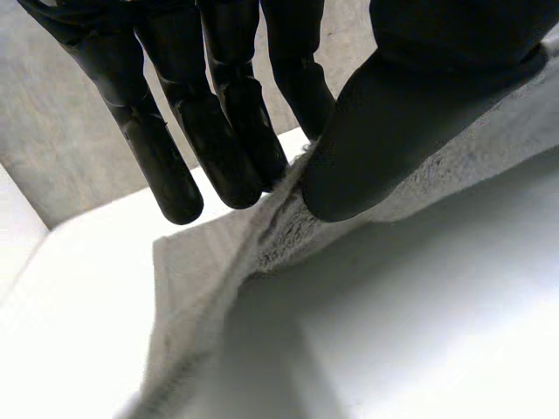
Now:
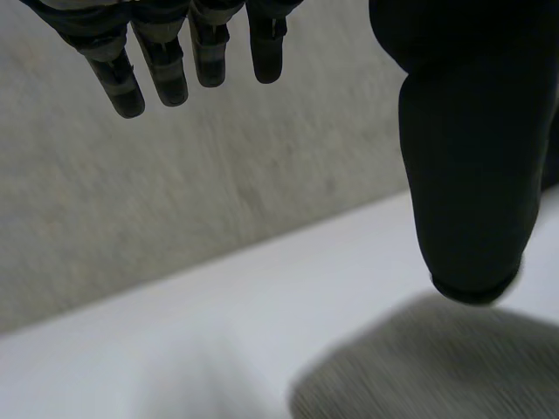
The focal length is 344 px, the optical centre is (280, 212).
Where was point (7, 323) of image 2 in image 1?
[117, 189]
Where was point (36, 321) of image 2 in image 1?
[137, 188]
